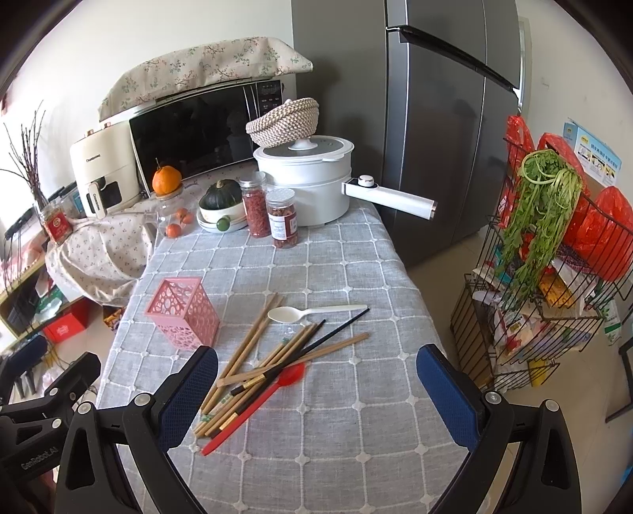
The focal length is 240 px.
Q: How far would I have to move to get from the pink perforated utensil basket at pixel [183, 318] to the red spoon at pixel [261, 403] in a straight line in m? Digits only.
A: 0.148
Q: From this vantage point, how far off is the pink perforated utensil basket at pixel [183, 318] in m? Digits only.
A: 0.276
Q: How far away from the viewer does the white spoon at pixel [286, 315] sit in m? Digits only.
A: 0.384
